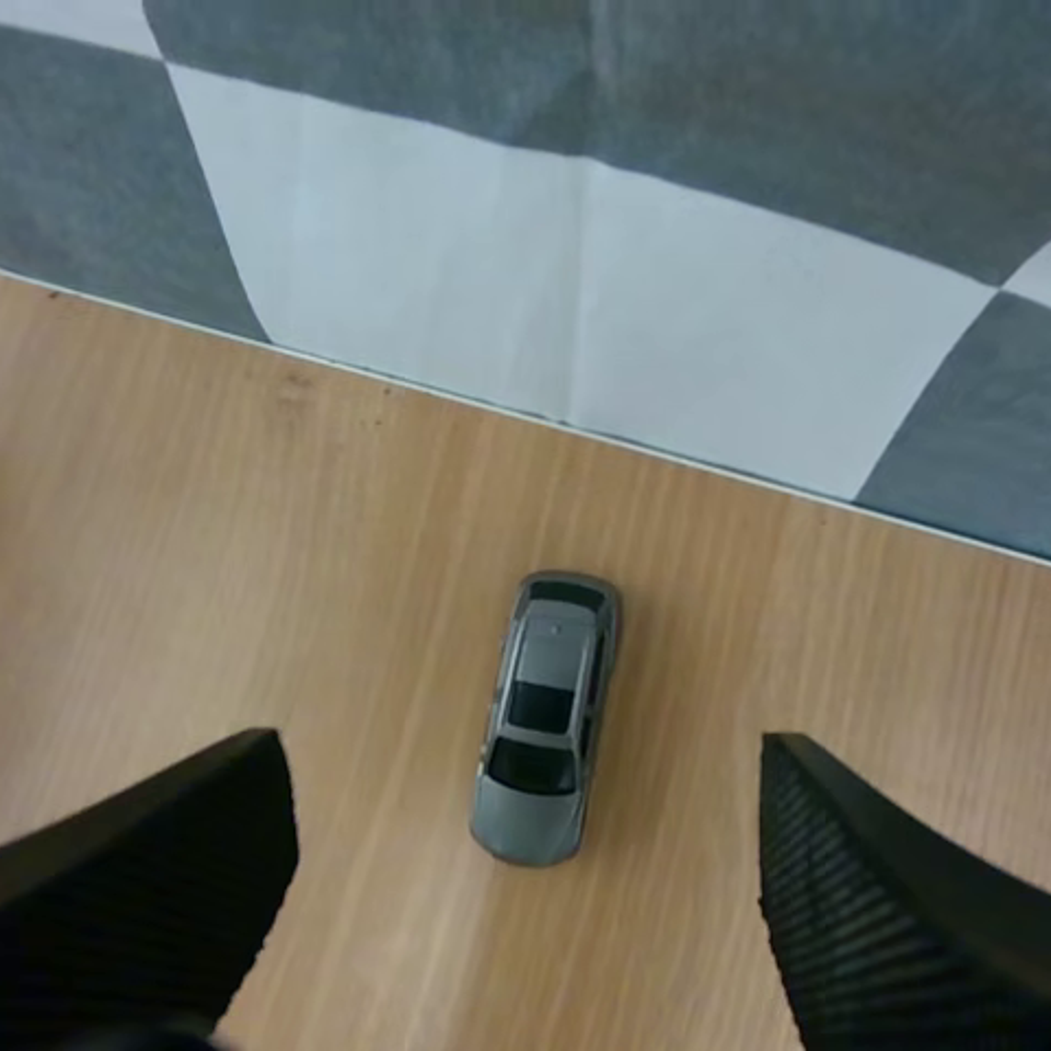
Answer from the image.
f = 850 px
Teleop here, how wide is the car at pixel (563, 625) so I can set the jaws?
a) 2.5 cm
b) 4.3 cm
a

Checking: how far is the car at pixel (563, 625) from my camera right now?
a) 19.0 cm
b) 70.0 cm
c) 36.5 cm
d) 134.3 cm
a

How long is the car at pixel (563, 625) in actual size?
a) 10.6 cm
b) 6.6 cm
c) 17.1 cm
b

